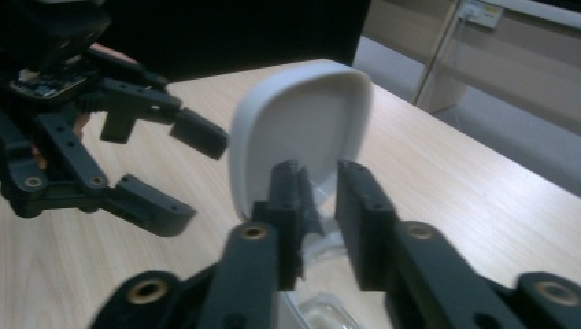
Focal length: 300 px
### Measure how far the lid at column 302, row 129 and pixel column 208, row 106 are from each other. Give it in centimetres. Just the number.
32.2

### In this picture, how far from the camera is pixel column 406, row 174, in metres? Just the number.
0.365

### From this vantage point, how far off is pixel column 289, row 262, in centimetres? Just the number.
7.4

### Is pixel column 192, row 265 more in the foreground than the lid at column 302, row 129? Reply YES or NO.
NO

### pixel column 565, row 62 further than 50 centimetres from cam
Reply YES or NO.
YES

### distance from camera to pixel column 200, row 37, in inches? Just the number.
29.3

